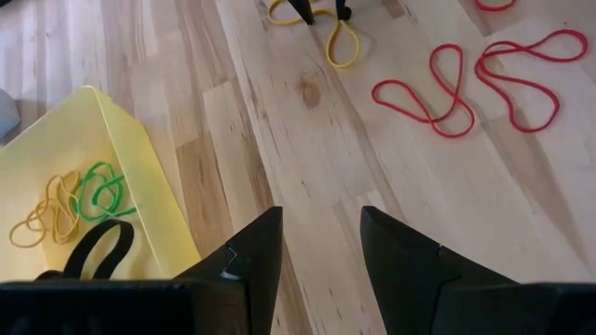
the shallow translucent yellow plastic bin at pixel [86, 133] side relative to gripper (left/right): left
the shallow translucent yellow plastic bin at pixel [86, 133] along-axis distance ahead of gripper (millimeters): 221
